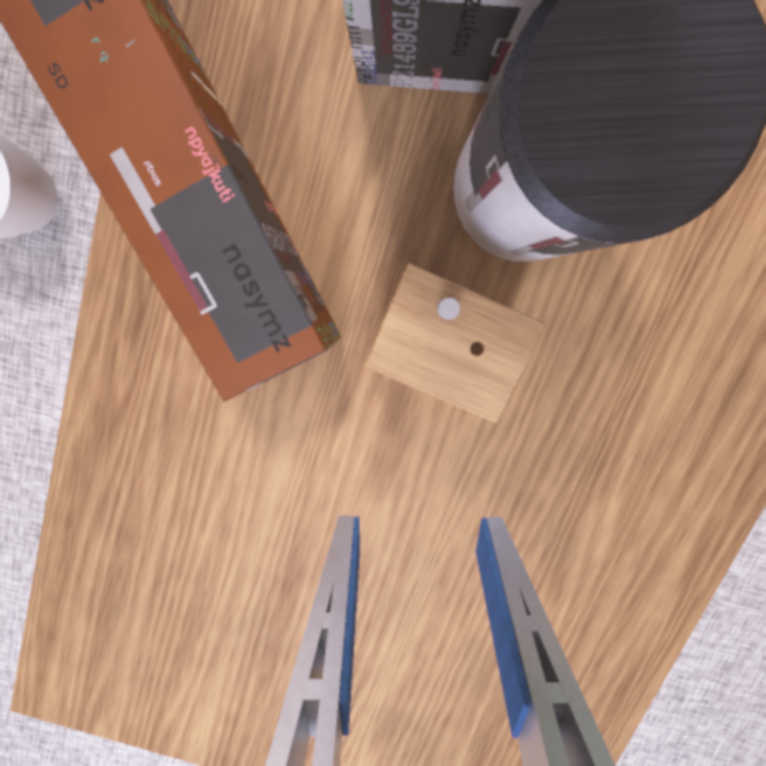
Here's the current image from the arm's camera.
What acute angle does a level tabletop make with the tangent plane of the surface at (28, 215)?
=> 79 deg.
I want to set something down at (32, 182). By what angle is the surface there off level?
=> 79 deg.
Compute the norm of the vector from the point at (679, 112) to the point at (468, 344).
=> 9.5 centimeters.
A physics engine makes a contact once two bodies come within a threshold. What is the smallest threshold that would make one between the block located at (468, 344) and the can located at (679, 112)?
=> 2.4 centimeters.
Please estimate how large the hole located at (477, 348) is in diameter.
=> 0.6 centimeters.
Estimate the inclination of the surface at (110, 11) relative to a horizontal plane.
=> 0 deg.
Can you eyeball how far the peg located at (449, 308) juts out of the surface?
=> 0.7 centimeters.
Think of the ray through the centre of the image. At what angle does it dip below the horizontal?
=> 77 deg.
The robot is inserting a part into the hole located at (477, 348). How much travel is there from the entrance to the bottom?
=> 0.9 centimeters.
